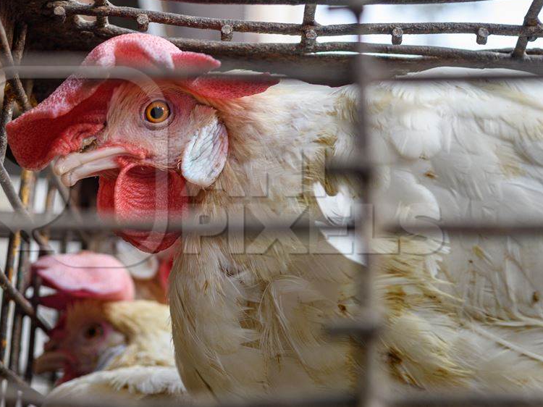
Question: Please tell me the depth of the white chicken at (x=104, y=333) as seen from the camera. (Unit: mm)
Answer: 581 millimetres

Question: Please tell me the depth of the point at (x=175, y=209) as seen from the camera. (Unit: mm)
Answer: 368 millimetres

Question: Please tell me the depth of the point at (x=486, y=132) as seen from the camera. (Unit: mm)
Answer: 341 millimetres

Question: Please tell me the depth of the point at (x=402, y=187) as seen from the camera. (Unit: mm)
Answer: 330 millimetres

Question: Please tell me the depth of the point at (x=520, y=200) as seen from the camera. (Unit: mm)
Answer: 328 millimetres

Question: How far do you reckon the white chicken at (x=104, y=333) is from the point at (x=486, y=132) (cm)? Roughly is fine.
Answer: 31 centimetres

